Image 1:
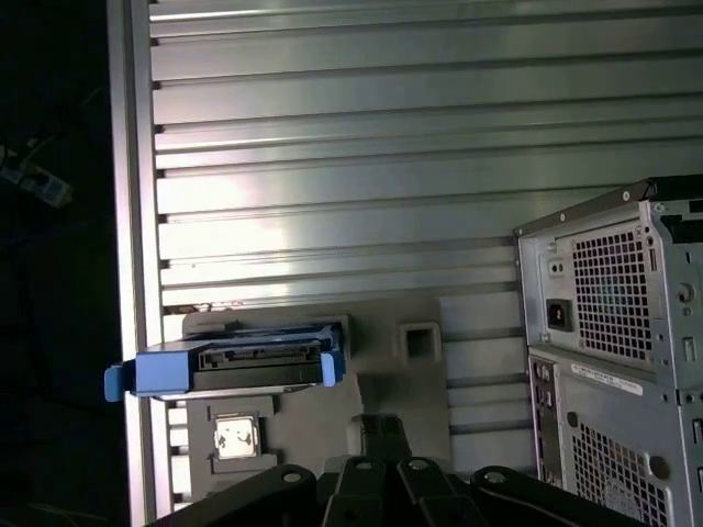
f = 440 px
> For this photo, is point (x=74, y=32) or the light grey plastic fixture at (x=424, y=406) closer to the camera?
light grey plastic fixture at (x=424, y=406)
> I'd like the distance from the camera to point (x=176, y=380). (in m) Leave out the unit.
0.212
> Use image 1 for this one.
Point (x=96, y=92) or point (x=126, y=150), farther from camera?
point (x=96, y=92)
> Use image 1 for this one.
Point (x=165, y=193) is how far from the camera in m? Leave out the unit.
0.378
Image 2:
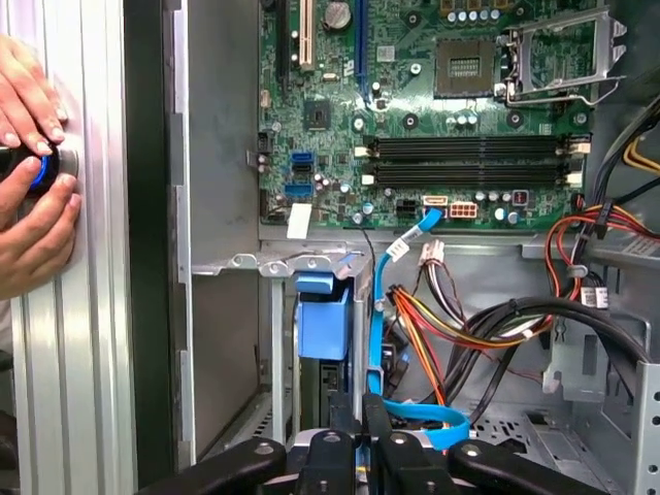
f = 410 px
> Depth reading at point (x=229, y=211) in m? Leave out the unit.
0.289
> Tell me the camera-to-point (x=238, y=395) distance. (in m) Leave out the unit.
0.301
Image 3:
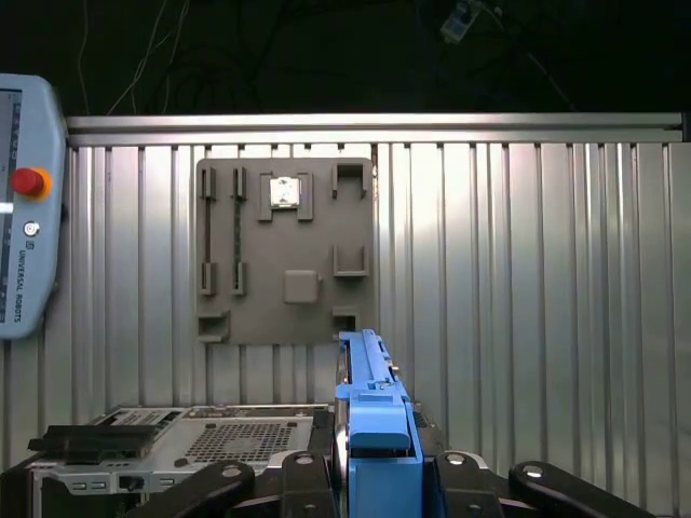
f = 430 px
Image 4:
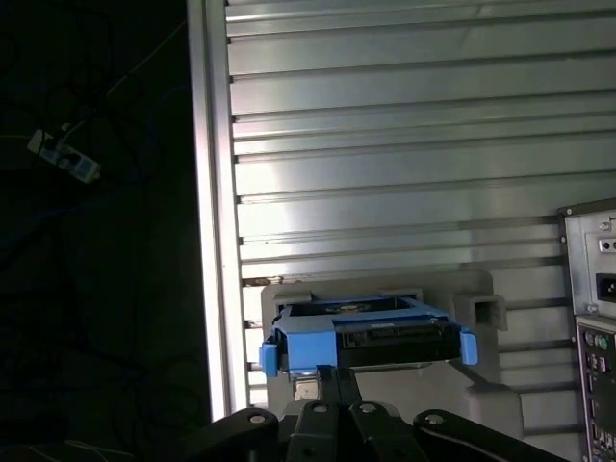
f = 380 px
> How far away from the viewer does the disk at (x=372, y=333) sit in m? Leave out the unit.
0.209
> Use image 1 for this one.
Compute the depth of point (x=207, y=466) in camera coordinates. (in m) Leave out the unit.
0.349
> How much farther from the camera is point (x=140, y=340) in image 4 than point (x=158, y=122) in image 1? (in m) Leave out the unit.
0.809
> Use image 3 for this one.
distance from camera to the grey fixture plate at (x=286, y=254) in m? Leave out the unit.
0.501
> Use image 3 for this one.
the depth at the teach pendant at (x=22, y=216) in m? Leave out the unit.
0.469
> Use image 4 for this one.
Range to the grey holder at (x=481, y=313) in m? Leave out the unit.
0.339
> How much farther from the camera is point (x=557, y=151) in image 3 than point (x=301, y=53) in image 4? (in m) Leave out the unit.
0.145
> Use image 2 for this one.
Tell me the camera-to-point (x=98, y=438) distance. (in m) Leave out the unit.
0.403
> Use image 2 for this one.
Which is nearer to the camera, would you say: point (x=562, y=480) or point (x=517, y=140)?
point (x=562, y=480)
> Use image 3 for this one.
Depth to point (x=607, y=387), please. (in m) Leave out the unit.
0.513
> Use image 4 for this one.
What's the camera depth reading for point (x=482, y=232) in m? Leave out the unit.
0.366
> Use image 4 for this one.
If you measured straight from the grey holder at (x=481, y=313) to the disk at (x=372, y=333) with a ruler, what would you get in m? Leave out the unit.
0.178
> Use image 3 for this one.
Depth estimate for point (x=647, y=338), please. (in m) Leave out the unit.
0.517
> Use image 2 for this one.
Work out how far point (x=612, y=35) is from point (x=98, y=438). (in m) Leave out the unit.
0.544
